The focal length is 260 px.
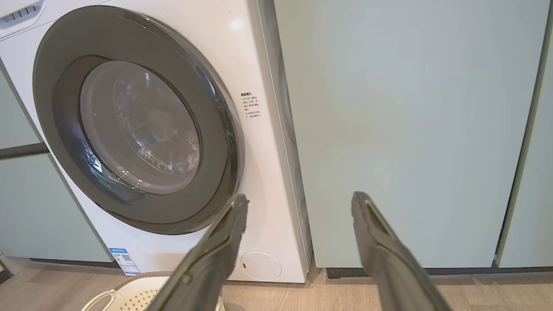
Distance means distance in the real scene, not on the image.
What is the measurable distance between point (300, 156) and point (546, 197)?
1.611 feet

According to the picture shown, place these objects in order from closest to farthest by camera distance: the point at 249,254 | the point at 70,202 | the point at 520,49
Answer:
the point at 520,49 → the point at 249,254 → the point at 70,202

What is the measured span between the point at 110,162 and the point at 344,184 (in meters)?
0.574

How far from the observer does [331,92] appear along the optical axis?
1.483 feet

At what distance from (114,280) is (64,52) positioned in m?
0.744

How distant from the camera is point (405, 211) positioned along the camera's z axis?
518 millimetres

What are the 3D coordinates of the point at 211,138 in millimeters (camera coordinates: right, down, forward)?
(-126, -32, 512)

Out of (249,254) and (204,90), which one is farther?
(249,254)

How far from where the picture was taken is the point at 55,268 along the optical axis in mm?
1033

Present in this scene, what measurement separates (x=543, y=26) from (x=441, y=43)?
0.501ft

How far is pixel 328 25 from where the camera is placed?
16.16 inches

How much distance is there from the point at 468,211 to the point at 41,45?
0.928m

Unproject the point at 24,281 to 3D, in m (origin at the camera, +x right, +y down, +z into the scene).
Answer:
(-0.963, 0.484, 0.993)

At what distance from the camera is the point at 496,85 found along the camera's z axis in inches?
15.29

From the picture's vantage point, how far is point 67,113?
0.598 metres

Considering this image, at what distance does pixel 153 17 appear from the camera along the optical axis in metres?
0.467

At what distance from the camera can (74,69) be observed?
1.783 ft

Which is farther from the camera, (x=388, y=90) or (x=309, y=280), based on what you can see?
(x=309, y=280)

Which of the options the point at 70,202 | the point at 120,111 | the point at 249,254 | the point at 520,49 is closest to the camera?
the point at 520,49

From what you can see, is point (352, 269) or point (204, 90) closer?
point (204, 90)

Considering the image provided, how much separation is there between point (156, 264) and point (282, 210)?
0.470 meters

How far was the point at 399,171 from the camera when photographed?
484 millimetres

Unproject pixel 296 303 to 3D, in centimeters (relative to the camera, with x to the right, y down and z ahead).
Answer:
(5.4, 38.5, 64.7)
